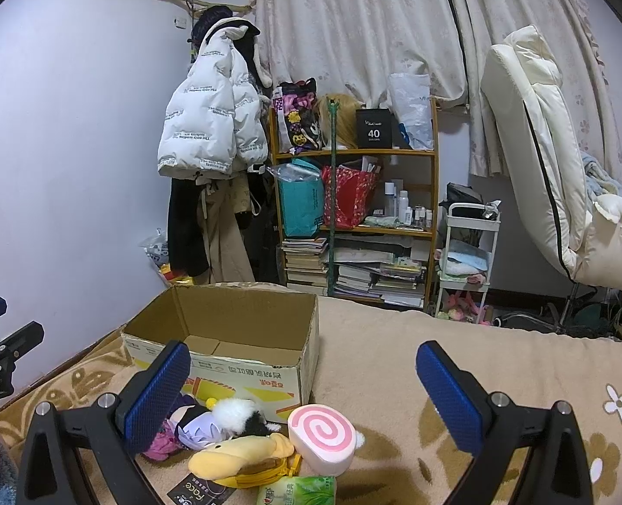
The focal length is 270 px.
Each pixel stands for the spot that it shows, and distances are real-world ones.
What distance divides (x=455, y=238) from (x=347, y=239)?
18.86 inches

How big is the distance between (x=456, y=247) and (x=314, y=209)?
0.597 metres

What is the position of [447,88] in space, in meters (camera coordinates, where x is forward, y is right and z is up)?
(0.880, 0.587, 0.710)

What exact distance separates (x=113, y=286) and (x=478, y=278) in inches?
59.82

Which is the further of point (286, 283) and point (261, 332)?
point (286, 283)

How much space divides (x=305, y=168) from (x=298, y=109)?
0.256 meters

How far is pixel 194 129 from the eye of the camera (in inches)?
31.57

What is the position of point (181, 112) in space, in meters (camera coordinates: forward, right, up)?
(0.793, -0.463, 0.516)

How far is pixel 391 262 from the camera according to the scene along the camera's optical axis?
43.58 inches

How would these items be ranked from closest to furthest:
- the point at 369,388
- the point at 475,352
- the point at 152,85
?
1. the point at 369,388
2. the point at 475,352
3. the point at 152,85

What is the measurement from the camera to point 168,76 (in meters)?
1.085

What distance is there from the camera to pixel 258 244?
1280mm

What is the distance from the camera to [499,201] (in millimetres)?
720

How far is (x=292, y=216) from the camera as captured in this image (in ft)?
3.676

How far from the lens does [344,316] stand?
0.508m

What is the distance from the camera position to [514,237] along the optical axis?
103.5 cm

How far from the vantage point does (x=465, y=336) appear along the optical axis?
40.8cm

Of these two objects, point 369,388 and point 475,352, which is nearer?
point 369,388

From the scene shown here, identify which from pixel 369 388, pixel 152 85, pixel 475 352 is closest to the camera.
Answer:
pixel 369 388

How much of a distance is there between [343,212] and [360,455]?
938 millimetres

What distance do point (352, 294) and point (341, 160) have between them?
0.577m

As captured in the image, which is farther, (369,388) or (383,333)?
(383,333)

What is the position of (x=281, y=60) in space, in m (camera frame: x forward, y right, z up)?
(1.109, -0.144, 0.983)
